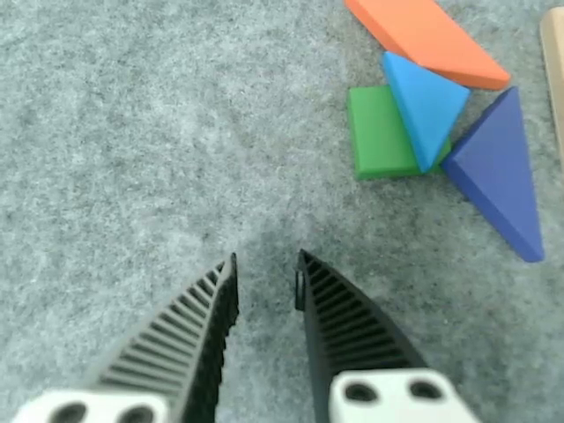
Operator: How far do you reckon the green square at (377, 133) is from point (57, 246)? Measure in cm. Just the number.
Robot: 12.6
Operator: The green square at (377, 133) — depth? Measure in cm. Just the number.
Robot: 14.3
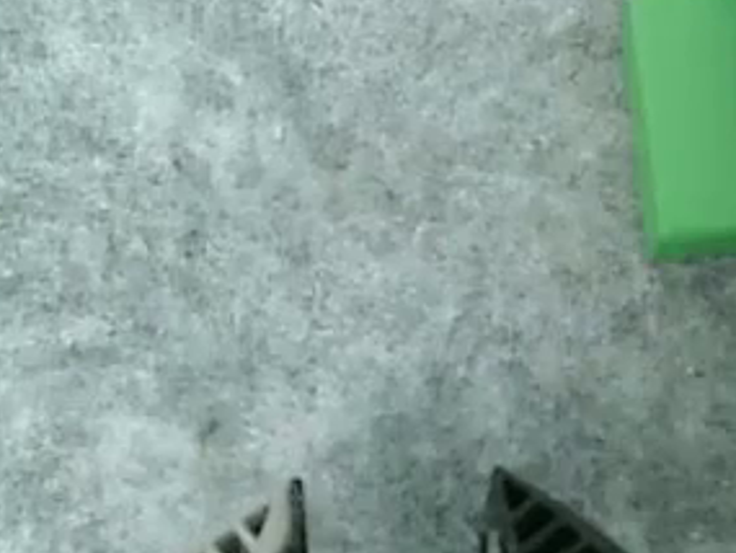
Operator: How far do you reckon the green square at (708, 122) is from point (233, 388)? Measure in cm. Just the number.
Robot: 6.8
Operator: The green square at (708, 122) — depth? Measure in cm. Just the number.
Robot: 14.3
